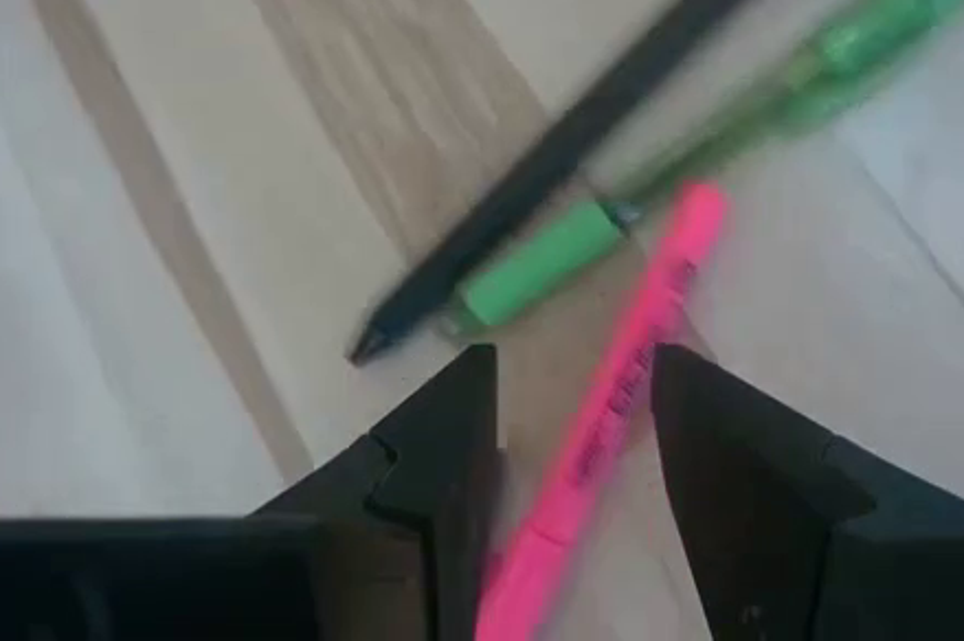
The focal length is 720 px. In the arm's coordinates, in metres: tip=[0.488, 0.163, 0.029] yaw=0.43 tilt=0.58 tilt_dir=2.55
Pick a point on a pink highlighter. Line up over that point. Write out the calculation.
Pink highlighter: pixel (607, 398)
Going straight down, the gripper lands at: (616, 365)
Error right in the picture ≈ -0.002 m
Error up in the picture ≈ -0.007 m
Picture right, in the arm's axes = (cos(yaw), sin(yaw)) = (cos(0.43), sin(0.43)) = (0.909, 0.417)
Picture up, in the arm's axes = (-sin(yaw), cos(yaw)) = (-0.417, 0.909)
Move = error right × picture right + error up × picture up = -0.002 × (0.909, 0.417) + (-0.007) × (-0.417, 0.909) = (0.001, -0.007) m
Target = tip + move = (0.488, 0.163) + (0.001, -0.007) = (0.489, 0.156) m
Distance to move = √(0.001² + (-0.007)²) = 0.007 m
Lined up to begin with (within 0.02 m)? 0.007 < 0.02, so yes
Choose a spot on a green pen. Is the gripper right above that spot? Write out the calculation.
Green pen: pixel (796, 71)
Going straight down, the gripper lands at: (616, 365)
Error right in the picture ≈ 0.036 m
Error up in the picture ≈ 0.056 m
Picture right, in the arm's axes = (cos(yaw), sin(yaw)) = (cos(0.43), sin(0.43)) = (0.909, 0.417)
Picture up, in the arm's axes = (-sin(yaw), cos(yaw)) = (-0.417, 0.909)
Move = error right × picture right + error up × picture up = 0.036 × (0.909, 0.417) + 0.056 × (-0.417, 0.909) = (0.009, 0.066) m
Target = tip + move = (0.488, 0.163) + (0.009, 0.066) = (0.497, 0.229) m
Distance to move = √(0.009² + 0.066²) = 0.067 m
Lined up (within 0.02 m)? 0.067 ≥ 0.02, so no
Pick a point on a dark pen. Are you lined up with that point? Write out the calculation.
Dark pen: pixel (598, 113)
Going straight down, the gripper lands at: (616, 365)
Error right in the picture ≈ -0.004 m
Error up in the picture ≈ 0.052 m
Picture right, in the arm's axes = (cos(yaw), sin(yaw)) = (cos(0.43), sin(0.43)) = (0.909, 0.417)
Picture up, in the arm's axes = (-sin(yaw), cos(yaw)) = (-0.417, 0.909)
Move = error right × picture right + error up × picture up = -0.004 × (0.909, 0.417) + 0.052 × (-0.417, 0.909) = (-0.025, 0.046) m
Target = tip + move = (0.488, 0.163) + (-0.025, 0.046) = (0.463, 0.209) m
Distance to move = √((-0.025)² + 0.046²) = 0.052 m
Lined up (within 0.02 m)? 0.052 ≥ 0.02, so no
